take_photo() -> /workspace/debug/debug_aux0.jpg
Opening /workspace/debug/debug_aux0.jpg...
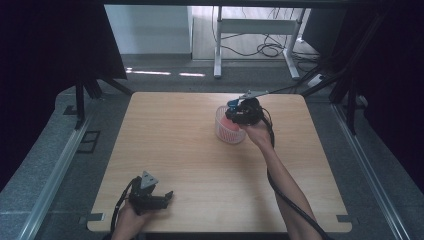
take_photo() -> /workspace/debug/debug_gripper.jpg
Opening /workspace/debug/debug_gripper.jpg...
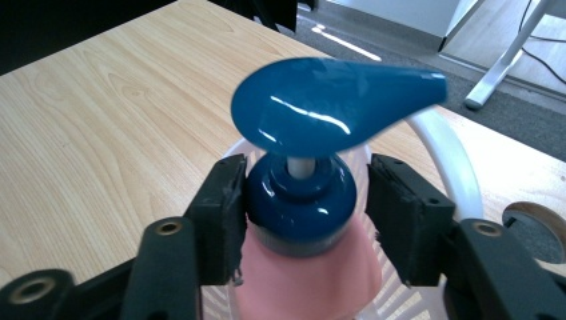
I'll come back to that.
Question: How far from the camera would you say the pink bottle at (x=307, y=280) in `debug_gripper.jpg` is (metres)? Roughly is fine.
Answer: 0.09 m

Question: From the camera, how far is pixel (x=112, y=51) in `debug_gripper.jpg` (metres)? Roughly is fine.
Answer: 0.39 m

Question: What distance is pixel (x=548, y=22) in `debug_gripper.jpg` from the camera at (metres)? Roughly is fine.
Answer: 1.53 m

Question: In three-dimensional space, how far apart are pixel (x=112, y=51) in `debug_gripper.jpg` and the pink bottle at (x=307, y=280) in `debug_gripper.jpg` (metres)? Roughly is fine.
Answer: 0.42 m

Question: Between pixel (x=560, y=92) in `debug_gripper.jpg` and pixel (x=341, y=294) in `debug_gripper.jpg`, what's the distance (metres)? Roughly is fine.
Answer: 1.61 m

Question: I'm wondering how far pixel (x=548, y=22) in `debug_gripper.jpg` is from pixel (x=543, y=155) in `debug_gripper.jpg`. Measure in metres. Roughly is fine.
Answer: 1.86 m

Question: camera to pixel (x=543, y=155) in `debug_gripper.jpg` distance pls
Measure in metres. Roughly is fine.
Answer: 0.26 m

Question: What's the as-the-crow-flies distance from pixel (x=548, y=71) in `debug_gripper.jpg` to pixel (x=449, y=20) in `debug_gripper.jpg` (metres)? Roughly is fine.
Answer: 0.49 m

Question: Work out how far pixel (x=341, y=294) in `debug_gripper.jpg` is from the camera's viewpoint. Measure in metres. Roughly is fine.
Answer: 0.10 m

